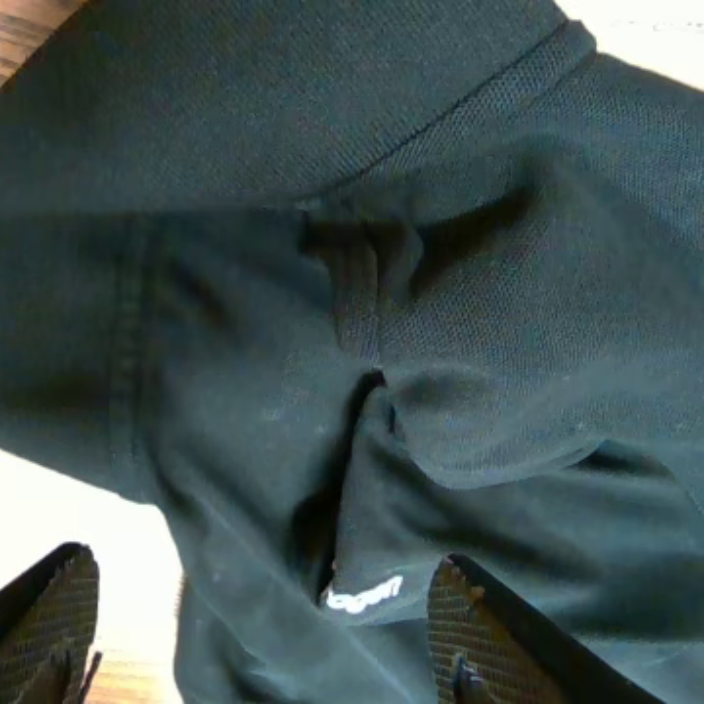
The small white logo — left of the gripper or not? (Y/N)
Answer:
N
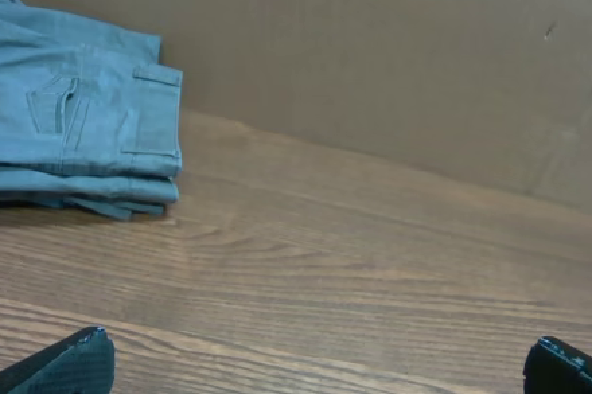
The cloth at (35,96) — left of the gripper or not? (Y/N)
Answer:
Y
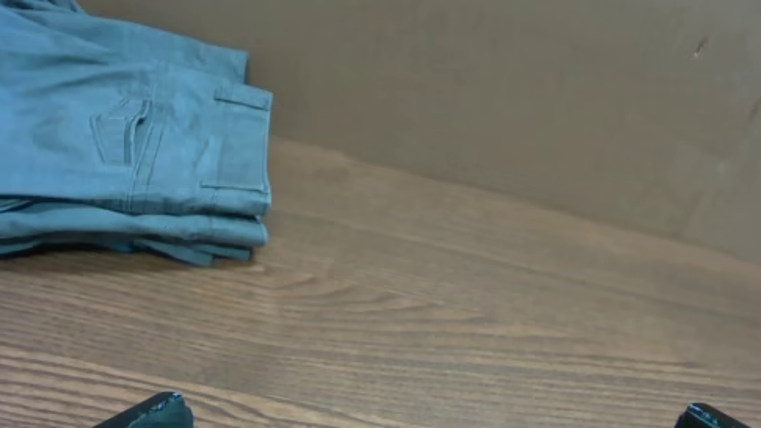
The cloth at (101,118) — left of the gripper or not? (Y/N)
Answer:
Y
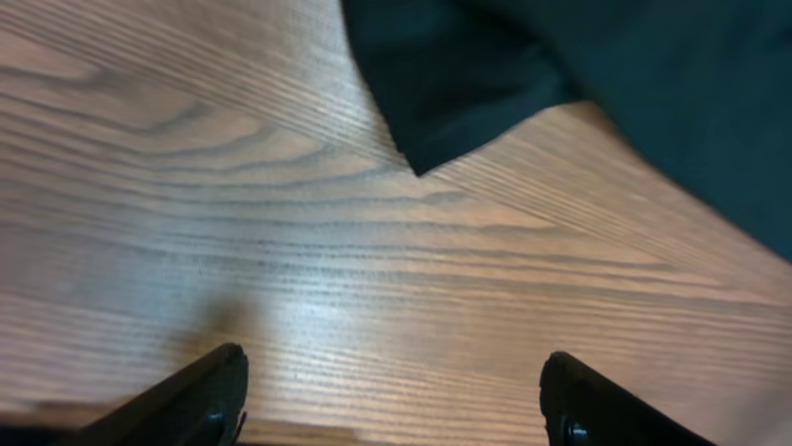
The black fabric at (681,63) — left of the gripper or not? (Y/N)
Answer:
N
